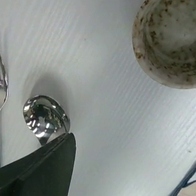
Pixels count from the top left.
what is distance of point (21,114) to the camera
Roughly 269 millimeters.
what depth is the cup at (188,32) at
Roughly 206 millimeters.
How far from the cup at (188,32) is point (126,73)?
Roughly 61 millimeters.
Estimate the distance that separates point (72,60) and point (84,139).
Roughly 78 millimeters.
